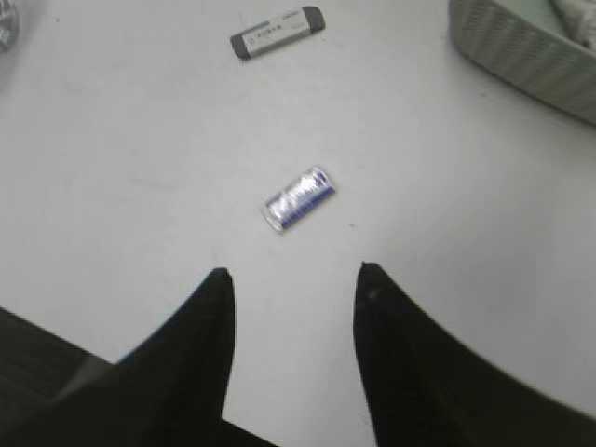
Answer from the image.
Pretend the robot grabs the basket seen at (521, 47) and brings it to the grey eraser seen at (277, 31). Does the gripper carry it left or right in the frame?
left
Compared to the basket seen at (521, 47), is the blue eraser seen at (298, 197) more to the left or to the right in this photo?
left
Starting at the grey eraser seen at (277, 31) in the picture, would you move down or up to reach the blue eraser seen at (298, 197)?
down
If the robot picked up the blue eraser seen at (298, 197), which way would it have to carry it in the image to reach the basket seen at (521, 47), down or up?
up
